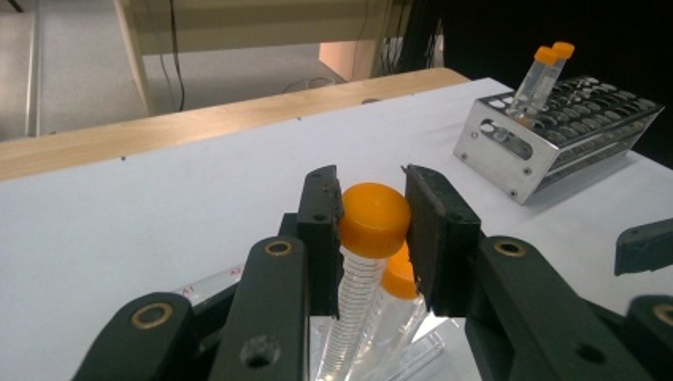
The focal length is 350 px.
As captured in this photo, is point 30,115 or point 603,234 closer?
point 603,234

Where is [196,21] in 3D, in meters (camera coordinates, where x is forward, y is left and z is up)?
(1.319, 0.539, 0.651)

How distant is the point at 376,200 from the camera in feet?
0.36

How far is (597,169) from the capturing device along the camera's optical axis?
0.43m

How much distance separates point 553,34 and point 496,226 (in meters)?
1.01

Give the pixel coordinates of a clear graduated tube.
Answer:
(373, 218)

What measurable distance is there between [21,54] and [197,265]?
246.9 centimetres

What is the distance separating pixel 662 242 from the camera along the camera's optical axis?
162 mm

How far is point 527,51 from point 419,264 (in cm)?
130.1

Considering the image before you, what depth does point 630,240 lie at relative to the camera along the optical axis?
6.40 inches

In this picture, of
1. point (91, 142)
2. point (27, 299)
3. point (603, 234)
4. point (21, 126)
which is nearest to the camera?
point (27, 299)

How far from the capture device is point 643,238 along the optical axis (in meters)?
0.16

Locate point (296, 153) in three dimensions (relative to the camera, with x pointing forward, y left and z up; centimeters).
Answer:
(37.9, 4.4, 4.1)

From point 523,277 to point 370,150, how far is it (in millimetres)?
345

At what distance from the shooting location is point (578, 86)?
0.44m

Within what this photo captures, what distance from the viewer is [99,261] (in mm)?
251

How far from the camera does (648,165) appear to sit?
453 millimetres

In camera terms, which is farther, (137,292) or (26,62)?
(26,62)
